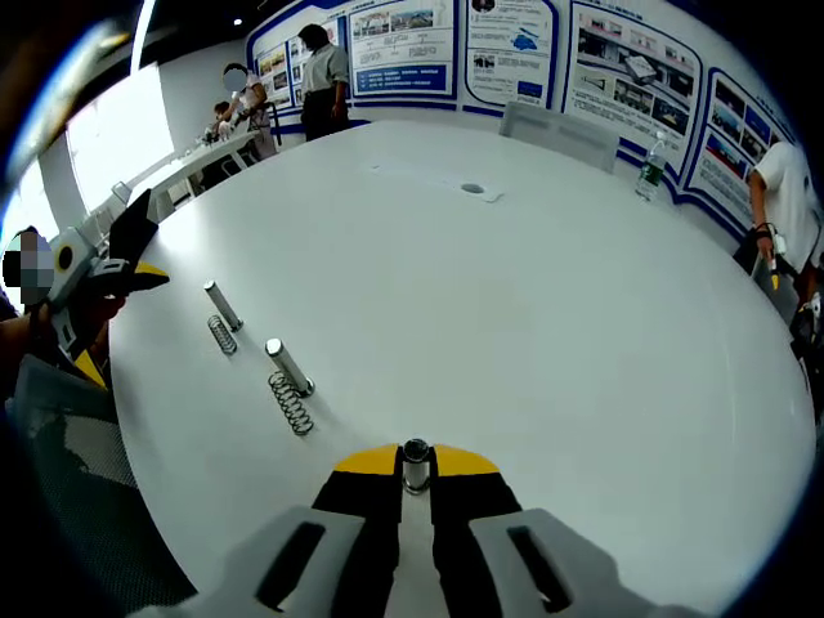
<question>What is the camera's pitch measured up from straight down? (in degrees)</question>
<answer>about 42 degrees</answer>
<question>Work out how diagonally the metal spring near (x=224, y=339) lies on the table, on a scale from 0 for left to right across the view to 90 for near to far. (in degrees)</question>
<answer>about 38 degrees</answer>
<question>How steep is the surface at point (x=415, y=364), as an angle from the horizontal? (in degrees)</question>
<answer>about 0 degrees</answer>
